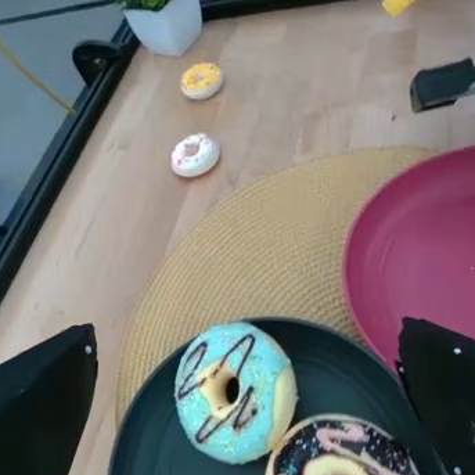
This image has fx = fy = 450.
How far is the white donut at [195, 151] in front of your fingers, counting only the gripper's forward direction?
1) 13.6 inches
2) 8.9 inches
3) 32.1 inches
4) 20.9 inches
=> 1
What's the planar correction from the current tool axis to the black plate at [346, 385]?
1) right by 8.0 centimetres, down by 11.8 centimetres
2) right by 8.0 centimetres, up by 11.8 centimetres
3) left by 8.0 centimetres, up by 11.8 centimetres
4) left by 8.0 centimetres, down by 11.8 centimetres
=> 1
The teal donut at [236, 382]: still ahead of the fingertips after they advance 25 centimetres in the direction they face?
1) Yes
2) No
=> 2
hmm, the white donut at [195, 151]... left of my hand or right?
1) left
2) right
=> 1
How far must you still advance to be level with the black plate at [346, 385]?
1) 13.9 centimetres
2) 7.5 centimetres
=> 1
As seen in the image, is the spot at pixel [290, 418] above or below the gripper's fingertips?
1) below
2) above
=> 1
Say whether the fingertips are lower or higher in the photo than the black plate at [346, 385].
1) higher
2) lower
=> 1
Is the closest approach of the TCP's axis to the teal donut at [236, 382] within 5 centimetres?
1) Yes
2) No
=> 2
